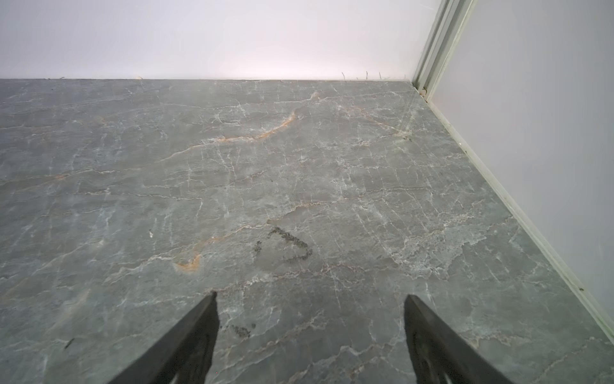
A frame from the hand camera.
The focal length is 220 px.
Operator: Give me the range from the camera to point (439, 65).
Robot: Approximately 0.392m.
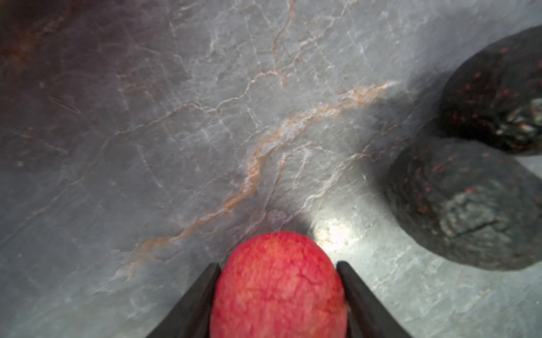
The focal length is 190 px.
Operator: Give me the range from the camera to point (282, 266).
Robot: Approximately 0.071m.
